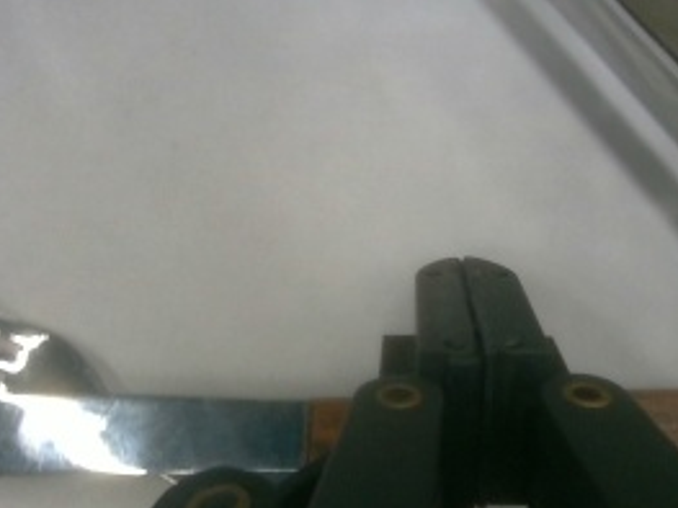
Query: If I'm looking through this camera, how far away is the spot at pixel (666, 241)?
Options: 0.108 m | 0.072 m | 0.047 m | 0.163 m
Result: 0.108 m
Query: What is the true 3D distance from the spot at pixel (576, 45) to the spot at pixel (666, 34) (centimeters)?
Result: 1.9 cm
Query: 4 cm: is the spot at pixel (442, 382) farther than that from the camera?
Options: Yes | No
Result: Yes
